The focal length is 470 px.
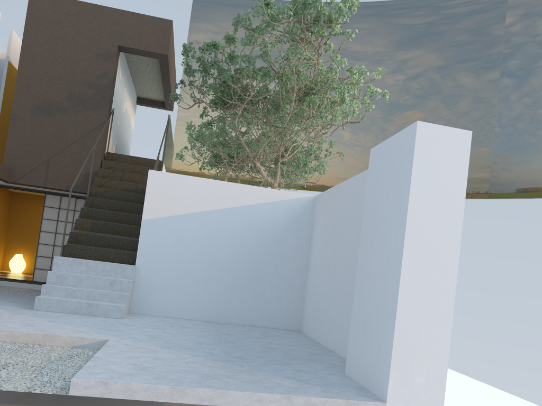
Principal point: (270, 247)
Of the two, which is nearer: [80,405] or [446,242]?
[446,242]

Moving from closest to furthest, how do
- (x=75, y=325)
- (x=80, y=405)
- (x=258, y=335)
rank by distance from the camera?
(x=80, y=405)
(x=75, y=325)
(x=258, y=335)

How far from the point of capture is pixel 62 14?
916 cm

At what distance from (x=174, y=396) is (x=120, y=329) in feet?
8.03

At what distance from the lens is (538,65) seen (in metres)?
17.5

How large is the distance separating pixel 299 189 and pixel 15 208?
40.1 feet

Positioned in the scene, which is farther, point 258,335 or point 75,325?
point 258,335

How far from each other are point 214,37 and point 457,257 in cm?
2115

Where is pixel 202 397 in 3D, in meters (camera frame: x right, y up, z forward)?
(-0.49, -1.09, 3.38)

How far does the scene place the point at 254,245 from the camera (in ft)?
24.7

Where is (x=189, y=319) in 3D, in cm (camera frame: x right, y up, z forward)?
(-127, -113, 730)

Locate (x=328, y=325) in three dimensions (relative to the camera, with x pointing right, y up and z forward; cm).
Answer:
(77, -104, 620)

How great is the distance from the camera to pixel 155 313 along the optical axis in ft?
23.7

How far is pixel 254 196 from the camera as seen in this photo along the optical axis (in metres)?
7.57

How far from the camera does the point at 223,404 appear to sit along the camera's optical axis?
3402 millimetres

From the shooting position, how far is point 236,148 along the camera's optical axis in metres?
10.6

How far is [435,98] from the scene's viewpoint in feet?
64.8

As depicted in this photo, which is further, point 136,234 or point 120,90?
point 120,90

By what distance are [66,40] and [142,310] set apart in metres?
5.76

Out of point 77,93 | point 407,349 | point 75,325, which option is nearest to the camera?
point 407,349

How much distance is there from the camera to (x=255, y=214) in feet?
24.8

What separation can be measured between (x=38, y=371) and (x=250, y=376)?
5.55 ft

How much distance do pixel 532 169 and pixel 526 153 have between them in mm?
687
